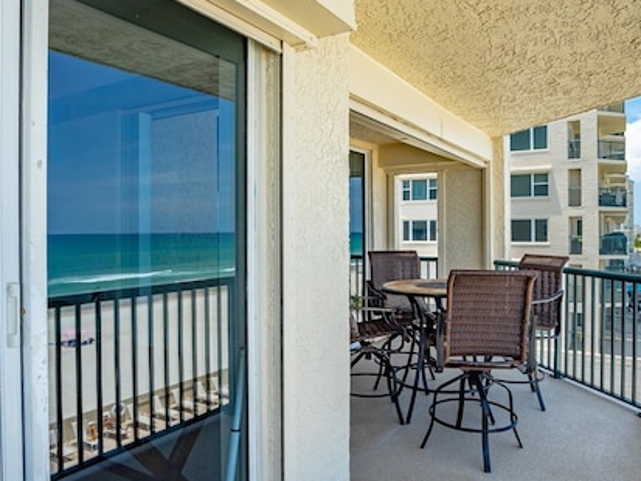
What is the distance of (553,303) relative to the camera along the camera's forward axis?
393 cm

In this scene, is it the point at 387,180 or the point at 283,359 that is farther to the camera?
the point at 387,180

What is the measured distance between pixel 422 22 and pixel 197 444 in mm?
2479

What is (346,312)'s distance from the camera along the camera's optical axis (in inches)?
93.0

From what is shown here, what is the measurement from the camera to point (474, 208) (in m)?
6.67

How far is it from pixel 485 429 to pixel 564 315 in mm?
2474

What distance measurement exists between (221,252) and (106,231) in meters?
0.50

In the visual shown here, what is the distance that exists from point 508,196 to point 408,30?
4.61 metres

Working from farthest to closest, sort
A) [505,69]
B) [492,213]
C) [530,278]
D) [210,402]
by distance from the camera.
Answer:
1. [492,213]
2. [505,69]
3. [530,278]
4. [210,402]

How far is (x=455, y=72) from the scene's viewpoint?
149 inches

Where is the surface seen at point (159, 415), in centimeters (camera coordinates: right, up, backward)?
(-52, -57, -158)

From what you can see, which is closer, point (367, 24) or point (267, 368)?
point (267, 368)

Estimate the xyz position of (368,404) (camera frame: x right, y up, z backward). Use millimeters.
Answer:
(377, -1287, -3849)

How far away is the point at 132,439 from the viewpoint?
59.4 inches

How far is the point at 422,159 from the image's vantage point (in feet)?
20.4

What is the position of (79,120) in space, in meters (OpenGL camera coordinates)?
(-0.60, 0.30, -1.22)

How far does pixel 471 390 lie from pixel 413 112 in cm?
233

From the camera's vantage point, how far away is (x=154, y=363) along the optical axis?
159cm

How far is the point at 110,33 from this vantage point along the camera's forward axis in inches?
52.2

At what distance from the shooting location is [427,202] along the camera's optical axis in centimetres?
817

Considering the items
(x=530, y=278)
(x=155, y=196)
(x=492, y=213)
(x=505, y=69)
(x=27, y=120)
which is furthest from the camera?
(x=492, y=213)

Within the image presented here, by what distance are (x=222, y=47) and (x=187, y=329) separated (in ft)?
3.26

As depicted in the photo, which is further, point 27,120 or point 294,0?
point 294,0
